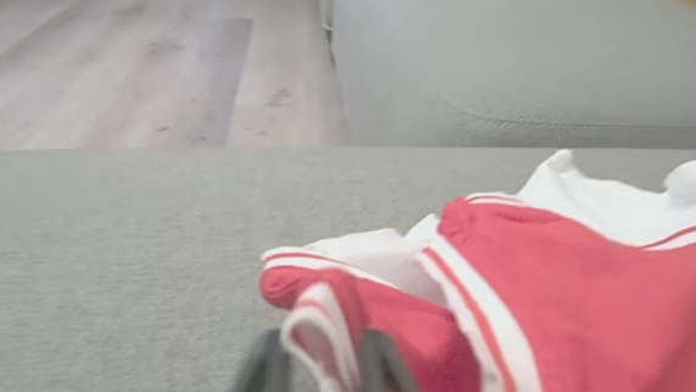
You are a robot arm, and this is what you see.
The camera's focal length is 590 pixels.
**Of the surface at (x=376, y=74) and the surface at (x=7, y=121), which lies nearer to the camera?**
surface at (x=376, y=74)

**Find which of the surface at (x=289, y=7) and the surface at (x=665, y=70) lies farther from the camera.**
surface at (x=289, y=7)

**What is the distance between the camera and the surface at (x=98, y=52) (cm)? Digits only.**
182.5

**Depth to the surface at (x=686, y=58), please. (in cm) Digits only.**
69.9

